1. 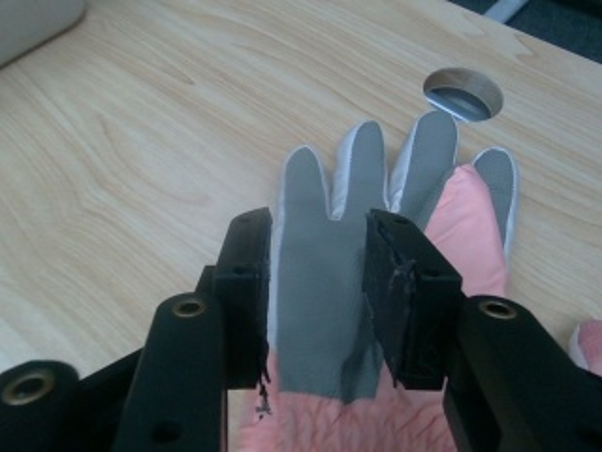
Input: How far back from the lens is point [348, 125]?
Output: approx. 24.9 cm
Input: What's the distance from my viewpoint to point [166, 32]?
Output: approx. 29.0 cm
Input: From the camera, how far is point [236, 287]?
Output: approx. 7.5 cm
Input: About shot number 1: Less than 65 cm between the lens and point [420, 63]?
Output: yep
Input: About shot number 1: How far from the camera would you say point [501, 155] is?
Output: approx. 21.1 cm
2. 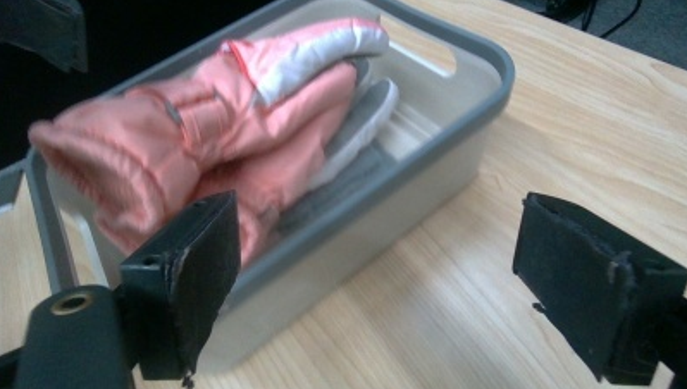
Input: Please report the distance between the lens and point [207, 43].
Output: approx. 28.1 cm
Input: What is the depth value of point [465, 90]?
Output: approx. 25.6 cm
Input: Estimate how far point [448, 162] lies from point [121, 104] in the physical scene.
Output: approx. 16.8 cm
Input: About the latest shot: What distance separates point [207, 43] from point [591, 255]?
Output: approx. 28.7 cm
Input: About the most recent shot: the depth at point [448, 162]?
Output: approx. 22.0 cm
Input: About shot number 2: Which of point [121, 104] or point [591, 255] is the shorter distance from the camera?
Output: point [591, 255]
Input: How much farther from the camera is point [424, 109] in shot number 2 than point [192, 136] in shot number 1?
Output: 6.6 cm
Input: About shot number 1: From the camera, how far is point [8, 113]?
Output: approx. 24.4 cm
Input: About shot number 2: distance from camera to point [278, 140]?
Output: approx. 20.0 cm
